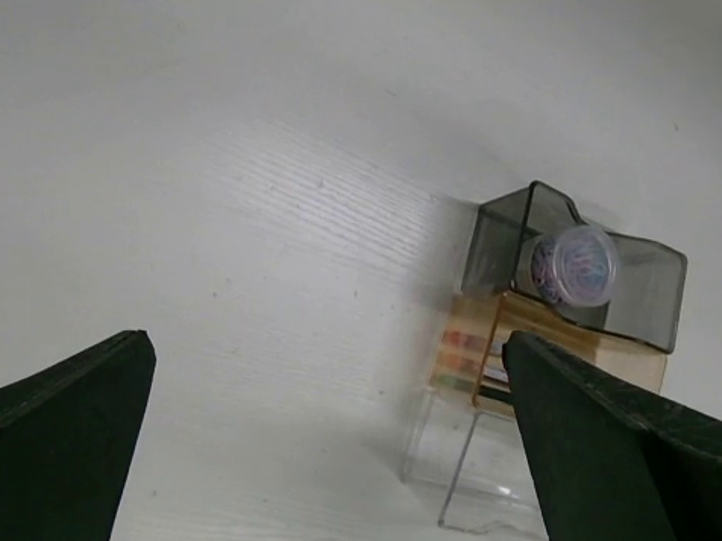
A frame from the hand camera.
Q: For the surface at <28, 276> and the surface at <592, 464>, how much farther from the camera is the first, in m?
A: The surface at <28, 276> is farther by 0.236 m.
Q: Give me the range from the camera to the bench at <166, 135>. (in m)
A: 0.367 m, roughly.
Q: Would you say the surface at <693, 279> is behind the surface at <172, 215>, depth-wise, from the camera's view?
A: Yes
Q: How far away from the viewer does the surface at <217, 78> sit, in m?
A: I'd say 0.380 m.
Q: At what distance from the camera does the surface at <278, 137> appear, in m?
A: Somewhere near 0.396 m.
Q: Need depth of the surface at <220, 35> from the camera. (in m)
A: 0.381 m from the camera.
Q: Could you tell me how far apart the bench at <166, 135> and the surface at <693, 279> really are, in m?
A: They're about 0.480 m apart.
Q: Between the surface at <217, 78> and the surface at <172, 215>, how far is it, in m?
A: About 0.094 m.
